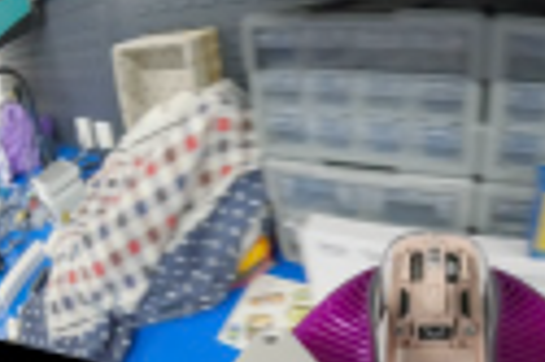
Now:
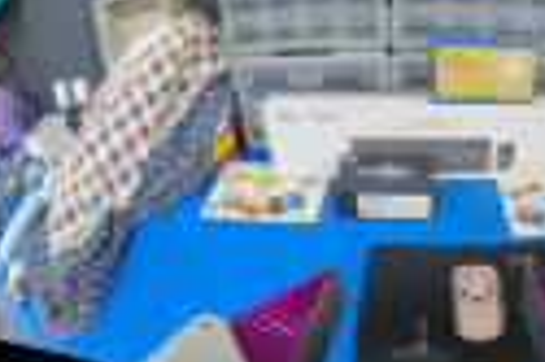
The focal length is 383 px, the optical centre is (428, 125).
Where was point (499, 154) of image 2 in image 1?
out of view
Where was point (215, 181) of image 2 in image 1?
[241, 295]
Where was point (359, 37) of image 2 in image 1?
[437, 157]
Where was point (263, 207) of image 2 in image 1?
hidden
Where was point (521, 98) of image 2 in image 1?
out of view
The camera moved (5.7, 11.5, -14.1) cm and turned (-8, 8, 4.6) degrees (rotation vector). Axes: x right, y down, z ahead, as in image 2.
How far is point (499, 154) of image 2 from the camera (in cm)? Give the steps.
Same point in image 1: out of view, so can't triangulate
Depth ≈ 61.3 cm
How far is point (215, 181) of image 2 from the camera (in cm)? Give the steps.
Same point in image 1: (241, 295)
Lens distortion: too large to triangulate
Depth ≈ 62.1 cm
